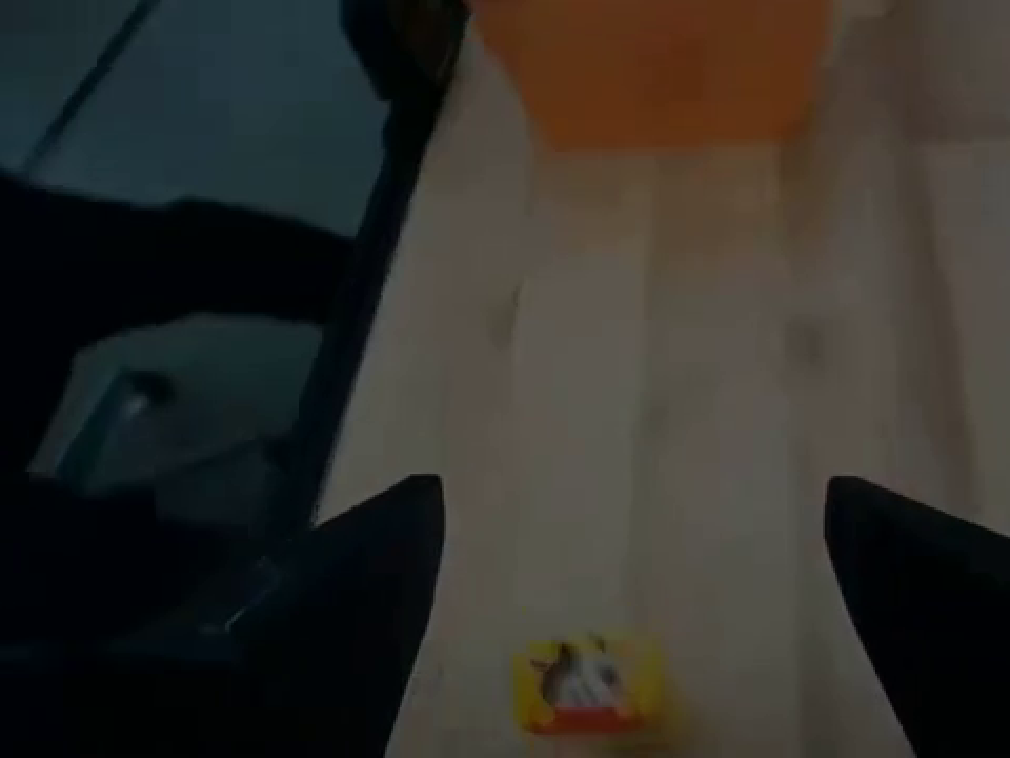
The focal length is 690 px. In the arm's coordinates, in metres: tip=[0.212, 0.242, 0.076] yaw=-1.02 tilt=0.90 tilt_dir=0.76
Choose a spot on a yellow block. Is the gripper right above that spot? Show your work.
Yellow block: at (586, 685)
Going straight down, the gripper lands at: (695, 609)
Offset right in the image ≈ -0.012 m
Offset up in the image ≈ -0.025 m
Image right, in the arm's axes = (cos(yaw), sin(yaw)) = (cos(-1.02), sin(-1.02)) = (0.523, -0.852)
Image up, in the arm's axes = (-sin(yaw), cos(yaw)) = (0.852, 0.523)
Move = offset right × image right + offset up × image up = -0.012 × (0.523, -0.852) + (-0.025) × (0.852, 0.523) = (-0.028, -0.003) m
Goal = tip + move = (0.212, 0.242) + (-0.028, -0.003) = (0.184, 0.239) m
Distance to move = √((-0.028)² + (-0.003)²) = 0.028 m
Lined up (within 0.02 m)? 0.028 ≥ 0.02, so no
